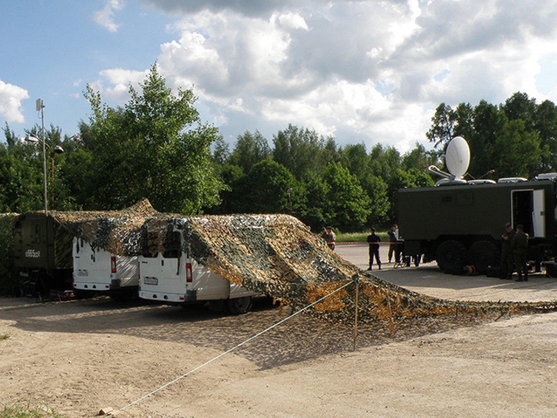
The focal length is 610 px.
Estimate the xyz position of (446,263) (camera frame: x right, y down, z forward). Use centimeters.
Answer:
(582, 192, 2168)

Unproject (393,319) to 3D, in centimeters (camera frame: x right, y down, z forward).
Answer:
(195, 188, 1050)

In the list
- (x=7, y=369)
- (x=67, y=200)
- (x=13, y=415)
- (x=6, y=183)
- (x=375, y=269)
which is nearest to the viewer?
(x=13, y=415)

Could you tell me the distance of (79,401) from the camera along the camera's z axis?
21.7 ft

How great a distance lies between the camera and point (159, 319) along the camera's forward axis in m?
12.5

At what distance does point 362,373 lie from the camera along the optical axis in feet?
25.5

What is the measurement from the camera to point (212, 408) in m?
6.44

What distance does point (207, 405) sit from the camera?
653 cm

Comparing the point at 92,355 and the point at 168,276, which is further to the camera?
the point at 168,276

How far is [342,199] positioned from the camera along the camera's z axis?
222ft

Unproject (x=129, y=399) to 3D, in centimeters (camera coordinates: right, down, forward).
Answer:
(-168, 215, 676)

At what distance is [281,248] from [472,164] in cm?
5612

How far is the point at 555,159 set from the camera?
7211 centimetres

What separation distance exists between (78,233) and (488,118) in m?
59.8

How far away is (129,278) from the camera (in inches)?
577

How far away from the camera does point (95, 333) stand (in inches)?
436

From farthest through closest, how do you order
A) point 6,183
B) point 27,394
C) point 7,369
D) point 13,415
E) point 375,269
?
point 6,183 → point 375,269 → point 7,369 → point 27,394 → point 13,415

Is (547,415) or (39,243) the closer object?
(547,415)

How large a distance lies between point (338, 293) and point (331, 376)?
2.83 metres

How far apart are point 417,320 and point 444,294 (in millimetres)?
5175

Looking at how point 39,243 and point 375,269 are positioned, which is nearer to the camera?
point 39,243

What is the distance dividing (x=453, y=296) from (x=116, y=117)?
17996 mm

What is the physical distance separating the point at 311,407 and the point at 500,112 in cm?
6659
